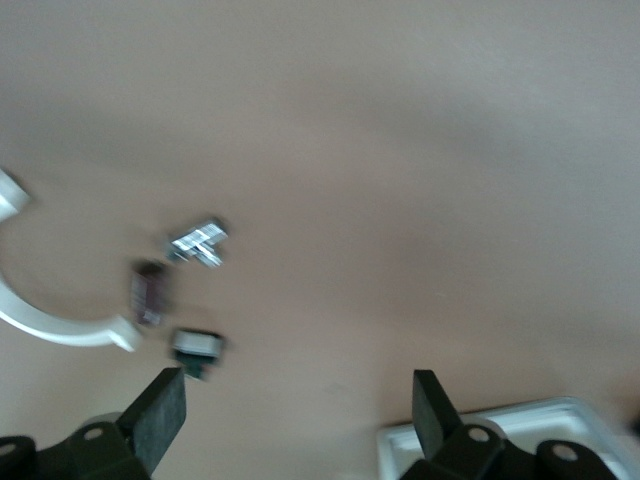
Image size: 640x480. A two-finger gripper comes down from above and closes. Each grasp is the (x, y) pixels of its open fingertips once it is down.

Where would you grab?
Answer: [[155, 338], [231, 359]]

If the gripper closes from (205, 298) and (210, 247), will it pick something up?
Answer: No

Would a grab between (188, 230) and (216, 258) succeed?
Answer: No

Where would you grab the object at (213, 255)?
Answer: [[174, 214], [228, 272]]

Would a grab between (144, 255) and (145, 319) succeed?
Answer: Yes

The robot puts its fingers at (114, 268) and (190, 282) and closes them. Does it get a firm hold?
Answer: Yes

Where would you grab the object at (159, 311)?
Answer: [[129, 291], [179, 294]]

